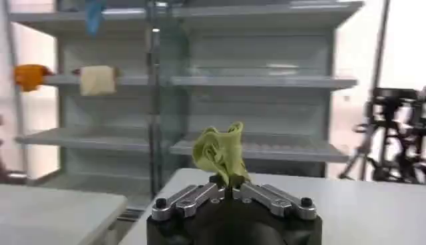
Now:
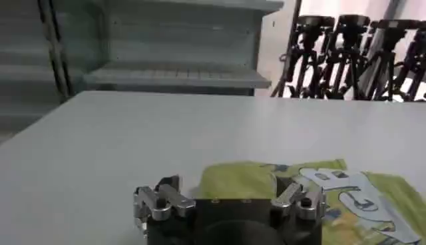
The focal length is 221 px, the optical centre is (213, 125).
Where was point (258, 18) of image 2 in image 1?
[326, 94]
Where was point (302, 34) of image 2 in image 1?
[379, 106]
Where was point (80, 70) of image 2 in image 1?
[168, 142]
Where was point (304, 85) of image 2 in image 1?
[388, 159]
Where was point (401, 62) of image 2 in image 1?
out of view
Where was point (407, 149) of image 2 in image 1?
out of view
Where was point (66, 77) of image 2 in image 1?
[158, 149]
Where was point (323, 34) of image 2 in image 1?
[405, 106]
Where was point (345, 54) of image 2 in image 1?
out of view
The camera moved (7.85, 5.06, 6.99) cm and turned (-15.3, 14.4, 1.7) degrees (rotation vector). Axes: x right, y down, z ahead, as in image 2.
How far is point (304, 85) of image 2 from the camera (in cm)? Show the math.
Match in image 1: (388, 159)
Lens distortion: small
Corrected for the turn = (388, 159) rotated by (15.3, -14.4, -1.7) degrees = (311, 95)
Shift in y = 95 - 85 = 10 px
Pixels from centre = 95 - 125 = -30 px
Depth = (focal length · move down - pixels from centre · move ahead) / shift = (221 · 5.06 - (-30) · 6.99) / 10 = (1118.26 - (-209.7)) / 10 = 1327.96 / 10 = 132.8 cm
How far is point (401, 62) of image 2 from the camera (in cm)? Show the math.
Match in image 1: out of view, so can't triangulate
Estimated depth ≈ 143.6 cm
